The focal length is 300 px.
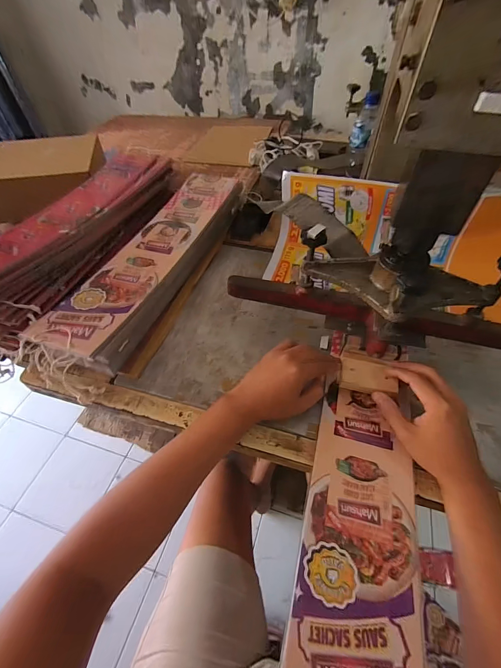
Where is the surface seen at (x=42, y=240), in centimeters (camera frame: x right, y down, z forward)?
(-37.1, -16.8, 54.0)

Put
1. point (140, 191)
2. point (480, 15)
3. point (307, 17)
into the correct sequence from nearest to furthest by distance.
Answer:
point (480, 15) → point (140, 191) → point (307, 17)

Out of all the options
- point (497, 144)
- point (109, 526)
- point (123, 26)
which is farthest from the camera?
point (123, 26)

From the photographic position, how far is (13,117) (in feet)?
5.35

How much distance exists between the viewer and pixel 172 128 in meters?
1.22

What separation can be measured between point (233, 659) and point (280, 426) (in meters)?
0.35

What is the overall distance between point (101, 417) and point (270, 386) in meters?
1.27

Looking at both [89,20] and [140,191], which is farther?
[89,20]

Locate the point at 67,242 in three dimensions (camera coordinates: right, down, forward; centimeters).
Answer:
(-34.0, -17.0, 56.1)

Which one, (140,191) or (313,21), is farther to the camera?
(313,21)

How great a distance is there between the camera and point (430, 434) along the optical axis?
1.202 ft

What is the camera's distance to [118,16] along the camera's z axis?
148.8cm

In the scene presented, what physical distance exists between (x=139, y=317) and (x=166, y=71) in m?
1.75

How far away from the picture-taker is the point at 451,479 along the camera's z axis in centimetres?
35.0

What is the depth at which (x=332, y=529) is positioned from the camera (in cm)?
34.8

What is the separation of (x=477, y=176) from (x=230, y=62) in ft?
5.55

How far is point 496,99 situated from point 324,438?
0.38 m

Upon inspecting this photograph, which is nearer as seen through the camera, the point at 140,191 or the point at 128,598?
the point at 140,191

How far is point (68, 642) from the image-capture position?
10.49 inches

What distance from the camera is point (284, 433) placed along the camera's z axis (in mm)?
430

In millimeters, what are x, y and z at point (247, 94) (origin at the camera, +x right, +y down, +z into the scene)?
(-15, -1217, 1540)

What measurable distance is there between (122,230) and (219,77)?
1.38 metres

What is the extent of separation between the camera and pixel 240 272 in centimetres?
64.6
